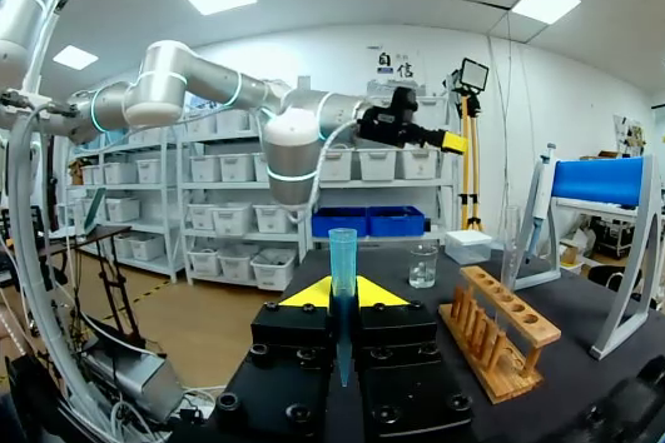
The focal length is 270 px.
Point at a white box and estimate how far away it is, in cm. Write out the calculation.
Position in the image: (378, 163)
Edges: (361, 165), (395, 165)
Apparent span = 395 - 361 = 34 px
Physical span: about 24.5 cm
Depth = focal length * physical span / apparent span = 270 * 24.5 / 34 = 194.6 cm
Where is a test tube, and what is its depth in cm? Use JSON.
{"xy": [345, 272], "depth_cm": 12.7}
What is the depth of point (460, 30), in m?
2.442
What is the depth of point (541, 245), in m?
2.329
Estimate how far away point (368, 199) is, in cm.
251.7
